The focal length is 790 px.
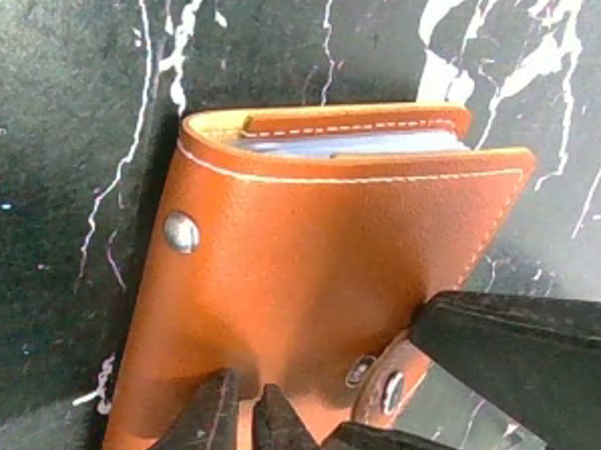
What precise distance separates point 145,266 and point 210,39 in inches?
1.52

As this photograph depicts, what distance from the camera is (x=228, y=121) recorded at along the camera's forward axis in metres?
0.12

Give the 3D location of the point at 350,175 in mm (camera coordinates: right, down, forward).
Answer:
(8, -8, 128)

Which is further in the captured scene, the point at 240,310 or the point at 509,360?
the point at 509,360

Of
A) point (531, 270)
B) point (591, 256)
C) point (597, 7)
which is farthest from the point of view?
point (591, 256)

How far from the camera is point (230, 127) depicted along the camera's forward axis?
0.408 feet

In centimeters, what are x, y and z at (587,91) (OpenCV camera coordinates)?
(6.9, -3.2, 19.7)

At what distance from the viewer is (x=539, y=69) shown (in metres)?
0.18

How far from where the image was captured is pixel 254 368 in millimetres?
144

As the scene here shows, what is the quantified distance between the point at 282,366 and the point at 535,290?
130mm

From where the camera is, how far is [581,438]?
159 mm

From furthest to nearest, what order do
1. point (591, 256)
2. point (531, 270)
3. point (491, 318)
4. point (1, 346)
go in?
1. point (591, 256)
2. point (531, 270)
3. point (491, 318)
4. point (1, 346)

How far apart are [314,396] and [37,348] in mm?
60

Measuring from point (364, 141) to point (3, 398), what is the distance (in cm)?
7.6

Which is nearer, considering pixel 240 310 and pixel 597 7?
pixel 240 310

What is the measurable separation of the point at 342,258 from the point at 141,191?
0.04 meters

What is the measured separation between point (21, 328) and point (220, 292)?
3.3 centimetres

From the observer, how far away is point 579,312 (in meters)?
0.15

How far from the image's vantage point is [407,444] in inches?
5.33

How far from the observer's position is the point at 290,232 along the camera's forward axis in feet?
0.42

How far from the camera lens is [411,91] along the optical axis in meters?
0.15

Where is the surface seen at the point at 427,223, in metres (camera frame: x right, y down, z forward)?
(0.023, 0.000, 0.150)
